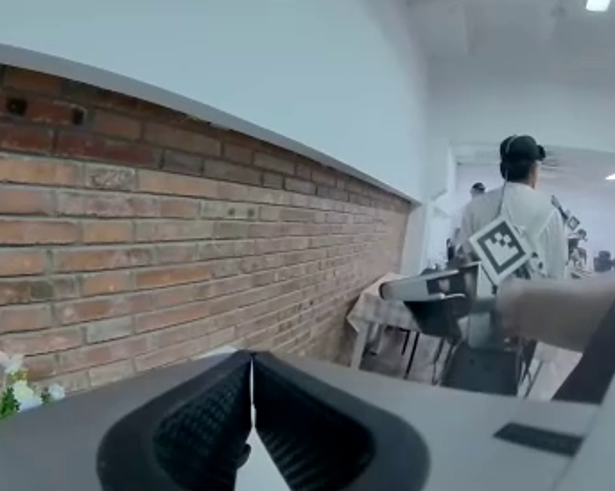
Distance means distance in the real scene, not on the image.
Measured point to point, the spot at pixel (425, 282) and the spot at pixel (436, 103) are 3100 mm apart.
Of the spot at pixel (43, 22) and the spot at pixel (203, 129), the more remote from the camera is the spot at pixel (203, 129).
Seen from the camera, the spot at pixel (425, 282) lies at a depth of 352 mm.
Measured from the camera, the spot at pixel (436, 103) sits behind the spot at pixel (65, 11) by 2493 mm.
From where the picture was taken, the spot at pixel (420, 237) is about 2887 mm away.
